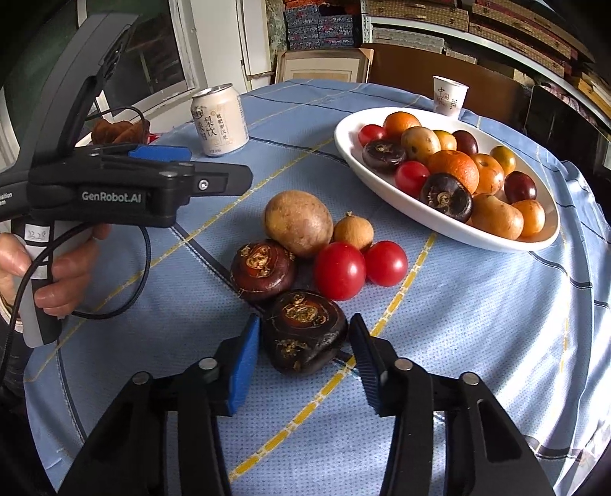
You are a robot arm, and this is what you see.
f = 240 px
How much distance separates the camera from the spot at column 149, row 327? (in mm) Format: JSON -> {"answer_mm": 131}
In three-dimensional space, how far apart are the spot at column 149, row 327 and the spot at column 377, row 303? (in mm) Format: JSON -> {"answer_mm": 152}
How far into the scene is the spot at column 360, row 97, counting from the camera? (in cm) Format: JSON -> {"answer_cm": 41.4}
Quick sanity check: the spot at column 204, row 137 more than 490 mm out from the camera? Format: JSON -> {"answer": false}
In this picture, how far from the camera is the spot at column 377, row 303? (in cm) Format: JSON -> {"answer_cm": 13.6}
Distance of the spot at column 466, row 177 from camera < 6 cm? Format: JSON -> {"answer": false}
